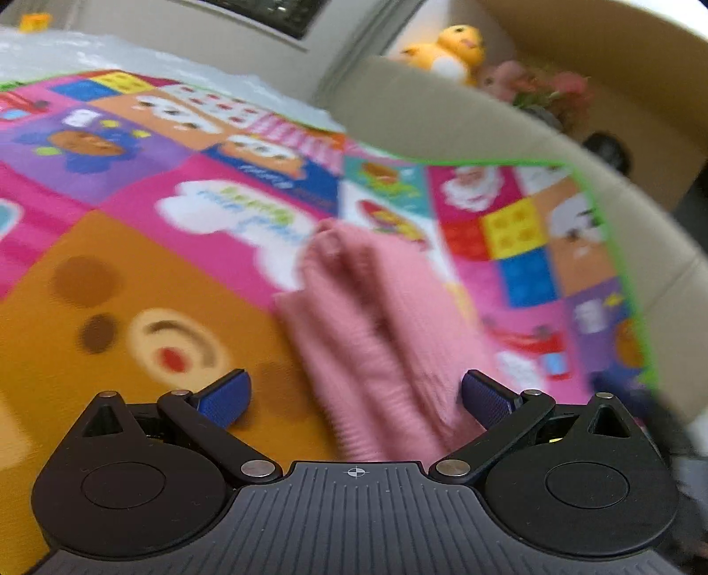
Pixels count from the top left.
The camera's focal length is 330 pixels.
Determine whether the play mat at (x=132, y=265) is positioned at a distance of less than 77mm from the camera. Reply YES or NO. NO
Please tell me the depth of point (x=446, y=525) as seen from the camera. Measure in mm. 44
Work out how far point (x=259, y=32) is from the camera's viewpoint. Measure in mm. 1399
Seen from the camera, which is farther off, point (x=575, y=492) or point (x=146, y=211)? point (x=146, y=211)
Would you say point (x=292, y=45) is behind point (x=379, y=523), depth-wise, from the camera's view? Reply YES or NO. YES
Compute the depth of point (x=143, y=59) in camera coordinates. Measure in mm. 421
